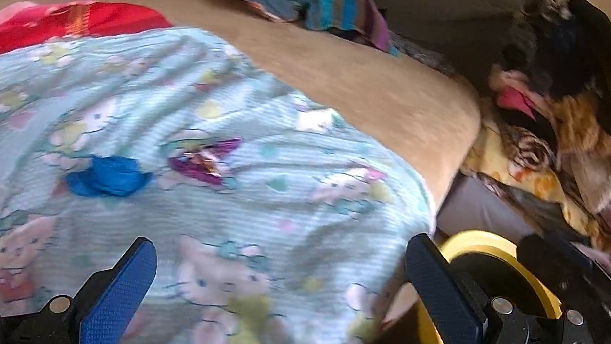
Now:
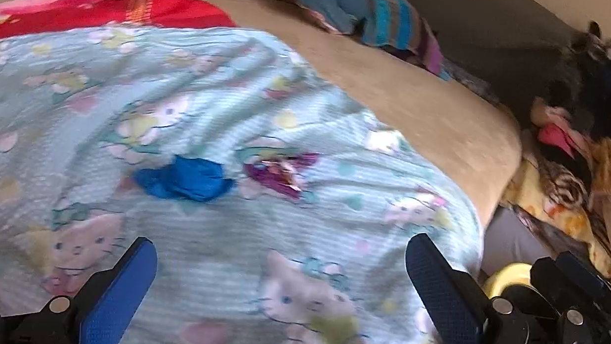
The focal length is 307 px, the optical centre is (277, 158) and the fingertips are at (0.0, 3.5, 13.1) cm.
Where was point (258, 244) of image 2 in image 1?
[171, 231]
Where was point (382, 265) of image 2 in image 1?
[307, 243]
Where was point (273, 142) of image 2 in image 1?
[195, 133]
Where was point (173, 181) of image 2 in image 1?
[93, 180]
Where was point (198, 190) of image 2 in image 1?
[116, 186]
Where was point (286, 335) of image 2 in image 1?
[201, 317]
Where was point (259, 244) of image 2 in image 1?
[172, 231]
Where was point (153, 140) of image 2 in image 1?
[84, 145]
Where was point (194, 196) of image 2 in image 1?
[114, 191]
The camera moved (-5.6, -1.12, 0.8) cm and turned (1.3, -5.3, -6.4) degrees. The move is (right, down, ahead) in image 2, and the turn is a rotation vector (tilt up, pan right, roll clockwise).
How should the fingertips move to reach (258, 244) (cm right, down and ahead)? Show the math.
Same point in image 1: (171, 231)
Lens distortion: too large to triangulate
Estimated depth ≈ 23.2 cm
Right of the camera ≈ -1.5 cm
Down from the camera ≈ 6.7 cm
Offset = (right, down, depth) - fingertips = (-1.5, 6.7, 23.2) - (0.0, 3.5, 13.1) = (-1.5, 3.2, 10.1) cm
Would closing now pinch that exact spot? no
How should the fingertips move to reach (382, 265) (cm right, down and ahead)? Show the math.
Same point in image 1: (307, 243)
Lens distortion: too large to triangulate
Estimated depth ≈ 27.2 cm
Right of the camera ≈ 10.2 cm
Down from the camera ≈ 10.3 cm
Offset = (right, down, depth) - fingertips = (10.2, 10.3, 27.2) - (0.0, 3.5, 13.1) = (10.2, 6.8, 14.1) cm
Would closing now pinch that exact spot? no
